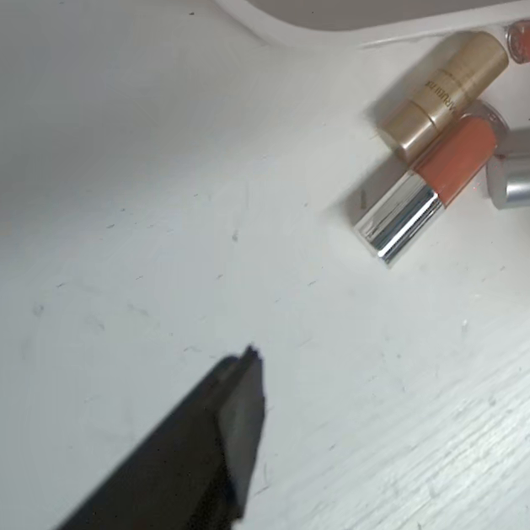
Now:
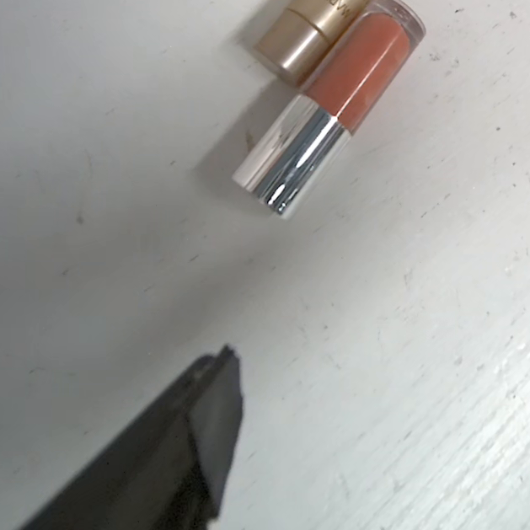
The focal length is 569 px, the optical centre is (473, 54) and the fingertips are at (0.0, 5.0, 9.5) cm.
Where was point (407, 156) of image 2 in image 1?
[478, 230]
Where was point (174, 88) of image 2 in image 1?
[316, 144]
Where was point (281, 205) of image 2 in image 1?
[389, 257]
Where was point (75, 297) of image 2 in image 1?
[224, 298]
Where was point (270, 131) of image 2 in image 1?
[386, 196]
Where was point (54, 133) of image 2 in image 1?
[225, 166]
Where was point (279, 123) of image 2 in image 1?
[393, 191]
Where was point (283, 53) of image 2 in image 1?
[404, 136]
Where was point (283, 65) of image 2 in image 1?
[402, 145]
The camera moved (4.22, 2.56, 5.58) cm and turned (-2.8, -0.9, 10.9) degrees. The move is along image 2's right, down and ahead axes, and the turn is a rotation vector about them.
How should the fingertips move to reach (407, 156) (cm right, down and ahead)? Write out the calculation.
Match in image 1: (478, 230)
Lens distortion: small
Without the rotation = (478, 230) rotated by (2.8, 0.9, -10.9) degrees = (517, 195)
Disparity in x = 517 − 407 = 110 px
Pixels from centre = 517 − 473 = 44 px
Depth = (focal length × move right − pixels from centre × move ahead) / disparity = (569 × 4.22 − 44 × 5.58) / 110 = (2401.18 − 245.52) / 110 = 2155.66 / 110 = 19.6 cm
Right of the camera ≈ -2.3 cm
Down from the camera ≈ 3.3 cm
Offset = (right, down, depth) − fingertips = (-2.3, 3.3, 19.6) − (0.0, 5.0, 9.5) = (-2.3, -1.7, 10.1) cm
Between the fingers? no
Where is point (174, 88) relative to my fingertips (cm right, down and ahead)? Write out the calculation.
Match in image 1: (316, 144)
Lens distortion: small
Without the rotation = (316, 144) rotated by (2.8, 0.9, -10.9) degrees = (344, 142)
Disparity in x = 344 − 174 = 170 px
Pixels from centre = 344 − 473 = -129 px
Depth = (focal length × move right − pixels from centre × move ahead) / disparity = (569 × 4.22 − (-129) × 5.58) / 170 = (2401.18 − (-719.82)) / 170 = 3121 / 170 = 18.4 cm
Right of the camera = (x − centre x) × depth / focal length = (174 − 473) × 18.4 / 569 = -9.7 cm
Down from the camera = (y − centre y) × depth / focal length = (88 − 54) × 18.4 / 569 = 1.1 cm
Offset = (right, down, depth) − fingertips = (-9.7, 1.1, 18.4) − (0.0, 5.0, 9.5) = (-9.7, -3.9, 8.9) cm
Between the fingers? no
